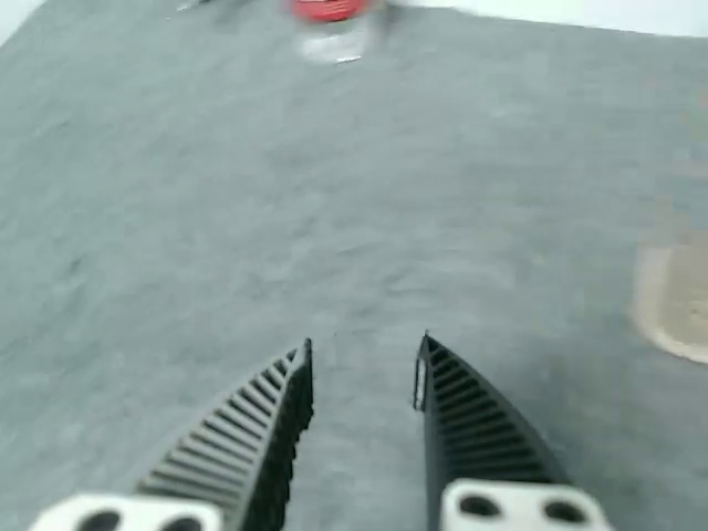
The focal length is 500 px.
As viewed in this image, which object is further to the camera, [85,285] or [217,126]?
[217,126]

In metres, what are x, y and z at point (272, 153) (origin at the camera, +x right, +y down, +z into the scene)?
(-0.055, -0.078, 0.345)

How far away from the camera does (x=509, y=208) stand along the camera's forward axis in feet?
1.010

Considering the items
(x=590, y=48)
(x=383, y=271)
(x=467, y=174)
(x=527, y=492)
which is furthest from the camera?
(x=590, y=48)

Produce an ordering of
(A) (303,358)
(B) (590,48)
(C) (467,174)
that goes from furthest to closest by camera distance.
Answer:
(B) (590,48) > (C) (467,174) > (A) (303,358)

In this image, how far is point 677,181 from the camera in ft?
1.015

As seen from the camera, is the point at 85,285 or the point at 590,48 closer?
the point at 85,285

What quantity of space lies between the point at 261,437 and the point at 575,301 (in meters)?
0.227

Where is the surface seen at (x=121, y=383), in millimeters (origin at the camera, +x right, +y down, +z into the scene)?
(-122, 61, 264)

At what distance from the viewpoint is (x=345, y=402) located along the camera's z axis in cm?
25.1

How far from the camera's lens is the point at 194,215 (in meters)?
0.321

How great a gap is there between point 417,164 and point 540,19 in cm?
18.6

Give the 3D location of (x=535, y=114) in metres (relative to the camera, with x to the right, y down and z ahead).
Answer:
(0.128, -0.106, 0.349)

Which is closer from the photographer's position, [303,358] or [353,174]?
[303,358]

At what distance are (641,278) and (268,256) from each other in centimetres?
21.1

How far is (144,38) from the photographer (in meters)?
0.425

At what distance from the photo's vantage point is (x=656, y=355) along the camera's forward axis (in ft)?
0.830

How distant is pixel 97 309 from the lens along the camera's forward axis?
0.950 feet

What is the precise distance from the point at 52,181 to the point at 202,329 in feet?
0.548

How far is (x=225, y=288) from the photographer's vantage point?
11.44 inches

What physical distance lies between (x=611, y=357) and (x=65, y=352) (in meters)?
0.290

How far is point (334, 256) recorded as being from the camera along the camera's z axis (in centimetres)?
29.7

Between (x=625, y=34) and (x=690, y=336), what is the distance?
0.846 feet
